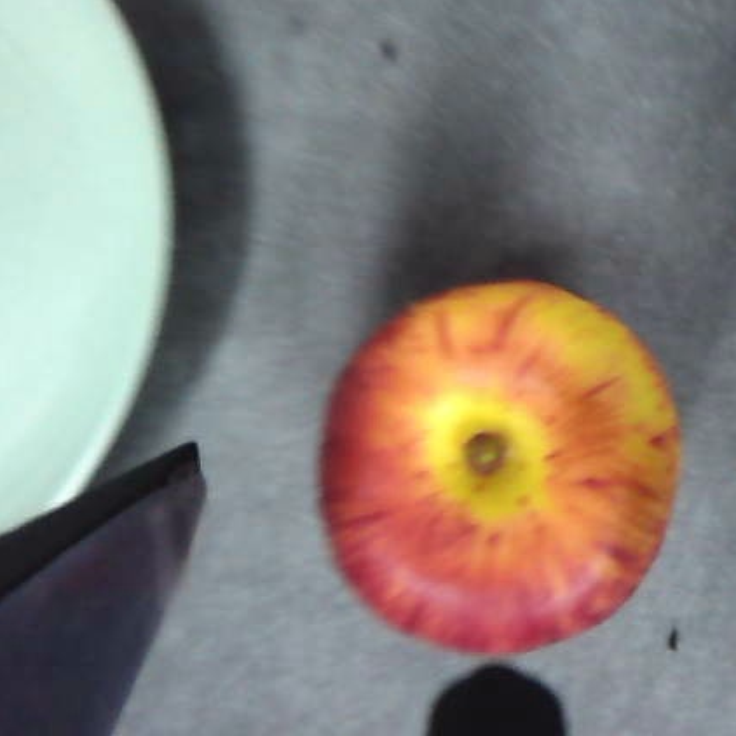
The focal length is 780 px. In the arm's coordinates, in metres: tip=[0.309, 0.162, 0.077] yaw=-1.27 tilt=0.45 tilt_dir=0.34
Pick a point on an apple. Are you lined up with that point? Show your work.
Apple: pixel (499, 461)
Where the gripper would land: (484, 463)
Offset right in the picture: about 0.002 m
Offset up in the picture: about 0.000 m
Picture right, in the arm's axes = (cos(yaw), sin(yaw)) = (cos(-1.27), sin(-1.27)) = (0.296, -0.955)
Picture up, in the arm's axes = (-sin(yaw), cos(yaw)) = (0.955, 0.296)
Move = offset right * picture right + offset up * picture up = 0.002 * (0.296, -0.955) + 0.000 * (0.955, 0.296) = (0.001, -0.002) m
Goal = tip + move = (0.309, 0.162) + (0.001, -0.002) = (0.310, 0.160) m
Distance to move = sqrt(0.001^2 + (-0.002)^2) = 0.002 m
Lined up (within 0.02 m)? 0.002 < 0.02, so yes
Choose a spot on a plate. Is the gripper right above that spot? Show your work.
Plate: pixel (42, 168)
Where the gripper would land: (484, 463)
Offset right in the picture: about -0.110 m
Offset up in the picture: about 0.065 m
Picture right, in the arm's axes = (cos(yaw), sin(yaw)) = (cos(-1.27), sin(-1.27)) = (0.296, -0.955)
Picture up, in the arm's axes = (-sin(yaw), cos(yaw)) = (0.955, 0.296)
Move = offset right * picture right + offset up * picture up = -0.110 * (0.296, -0.955) + 0.065 * (0.955, 0.296) = (0.030, 0.124) m
Goal = tip + move = (0.309, 0.162) + (0.030, 0.124) = (0.339, 0.286) m
Distance to move = sqrt(0.030^2 + 0.124^2) = 0.128 m
Lined up (within 0.02 m)? 0.128 >= 0.02, so no
